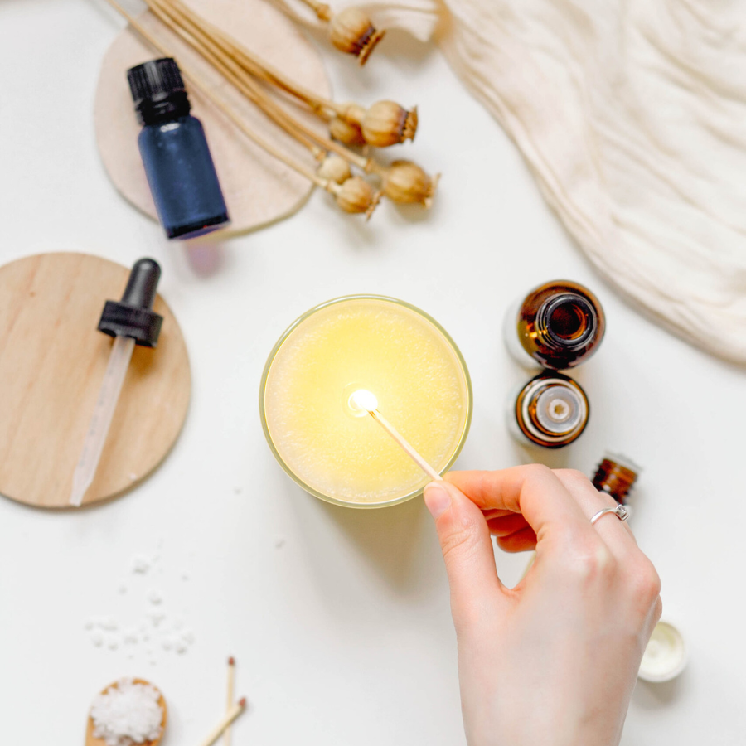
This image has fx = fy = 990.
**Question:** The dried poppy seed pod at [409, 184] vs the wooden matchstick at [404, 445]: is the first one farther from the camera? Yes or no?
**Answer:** yes

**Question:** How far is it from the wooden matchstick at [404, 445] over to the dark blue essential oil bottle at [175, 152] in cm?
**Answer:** A string stretched from the wooden matchstick at [404, 445] to the dark blue essential oil bottle at [175, 152] would measure 14.4 cm.

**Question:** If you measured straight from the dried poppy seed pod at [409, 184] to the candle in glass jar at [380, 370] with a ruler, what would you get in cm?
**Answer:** The vector from the dried poppy seed pod at [409, 184] to the candle in glass jar at [380, 370] has a length of 8.1 cm.

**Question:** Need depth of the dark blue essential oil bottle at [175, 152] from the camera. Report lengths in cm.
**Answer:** The estimated depth of the dark blue essential oil bottle at [175, 152] from the camera is 36.6 cm.

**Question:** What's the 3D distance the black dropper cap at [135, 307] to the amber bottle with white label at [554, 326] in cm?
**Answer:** The Euclidean distance from the black dropper cap at [135, 307] to the amber bottle with white label at [554, 326] measures 15.3 cm.

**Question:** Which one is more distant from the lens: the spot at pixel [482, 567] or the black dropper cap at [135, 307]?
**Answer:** Checking the spot at pixel [482, 567] against the black dropper cap at [135, 307], the farther from the camera turns out to be the black dropper cap at [135, 307].

